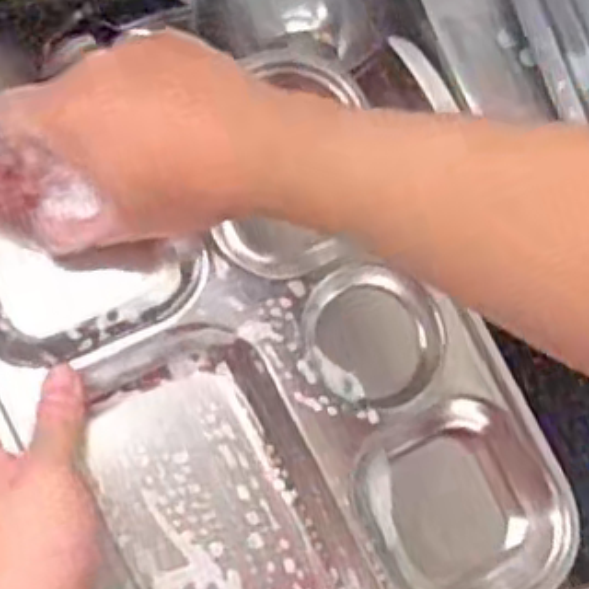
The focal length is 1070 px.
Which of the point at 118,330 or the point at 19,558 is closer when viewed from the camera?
the point at 19,558

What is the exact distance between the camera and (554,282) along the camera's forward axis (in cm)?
38.0

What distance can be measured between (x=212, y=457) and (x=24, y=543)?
0.11m

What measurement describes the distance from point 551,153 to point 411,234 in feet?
0.22

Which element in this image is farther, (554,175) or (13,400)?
(13,400)

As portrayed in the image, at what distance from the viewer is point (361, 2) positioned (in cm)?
77.5

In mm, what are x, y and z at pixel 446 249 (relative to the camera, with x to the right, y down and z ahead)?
(58, -17, 411)

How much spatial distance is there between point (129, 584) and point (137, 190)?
7.02 inches

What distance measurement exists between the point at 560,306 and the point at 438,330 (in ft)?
0.53

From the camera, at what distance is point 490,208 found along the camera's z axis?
1.300ft

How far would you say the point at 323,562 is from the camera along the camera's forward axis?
505 millimetres

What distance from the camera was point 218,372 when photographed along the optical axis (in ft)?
1.69

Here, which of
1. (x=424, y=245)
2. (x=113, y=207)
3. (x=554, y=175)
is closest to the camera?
(x=554, y=175)

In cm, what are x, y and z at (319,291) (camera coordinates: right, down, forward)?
(1.2, -0.1, 51.9)

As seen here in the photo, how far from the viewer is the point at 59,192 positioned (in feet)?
1.60

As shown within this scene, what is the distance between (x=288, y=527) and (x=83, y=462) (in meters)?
0.10

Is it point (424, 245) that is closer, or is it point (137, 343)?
point (424, 245)

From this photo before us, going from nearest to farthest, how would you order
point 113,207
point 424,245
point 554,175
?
point 554,175
point 424,245
point 113,207

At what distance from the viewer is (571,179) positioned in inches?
14.68

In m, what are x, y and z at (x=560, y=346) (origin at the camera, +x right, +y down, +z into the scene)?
(0.095, 0.019, 0.382)

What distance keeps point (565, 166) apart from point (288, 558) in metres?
0.24

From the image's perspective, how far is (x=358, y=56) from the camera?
0.79 metres

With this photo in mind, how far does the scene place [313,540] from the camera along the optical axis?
0.51 meters
